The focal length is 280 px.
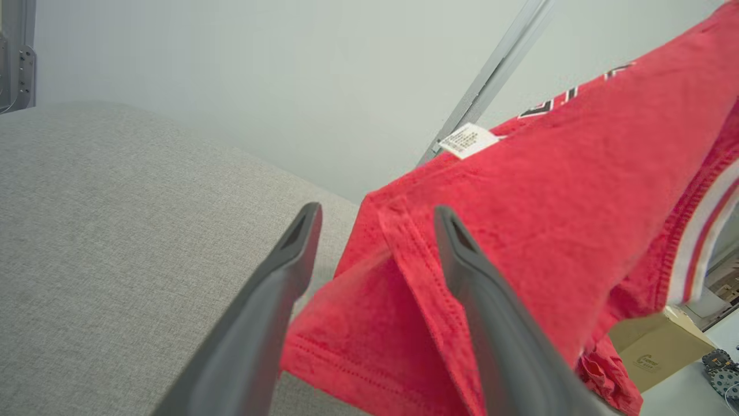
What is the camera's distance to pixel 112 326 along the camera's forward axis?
18.6 centimetres

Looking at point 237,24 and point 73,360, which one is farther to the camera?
point 237,24

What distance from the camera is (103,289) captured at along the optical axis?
0.199 m

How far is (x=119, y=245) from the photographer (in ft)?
0.756

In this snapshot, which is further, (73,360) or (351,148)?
(351,148)

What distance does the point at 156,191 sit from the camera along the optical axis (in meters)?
0.295

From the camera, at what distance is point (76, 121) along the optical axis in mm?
320

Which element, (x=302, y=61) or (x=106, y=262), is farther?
(x=302, y=61)

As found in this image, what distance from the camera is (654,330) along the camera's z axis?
32.84 inches

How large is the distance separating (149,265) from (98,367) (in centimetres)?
8.3

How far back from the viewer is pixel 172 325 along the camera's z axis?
20.6cm

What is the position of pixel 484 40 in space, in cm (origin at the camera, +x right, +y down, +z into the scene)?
(25.3, -34.7, 60.8)

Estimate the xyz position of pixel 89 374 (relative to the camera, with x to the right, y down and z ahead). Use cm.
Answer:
(-17.0, 10.7, 16.2)

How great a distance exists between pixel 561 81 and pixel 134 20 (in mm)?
922

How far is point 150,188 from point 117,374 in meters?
0.190

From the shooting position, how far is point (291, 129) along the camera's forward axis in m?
0.679

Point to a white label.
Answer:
[467,140]

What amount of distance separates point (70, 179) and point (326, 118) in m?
0.491
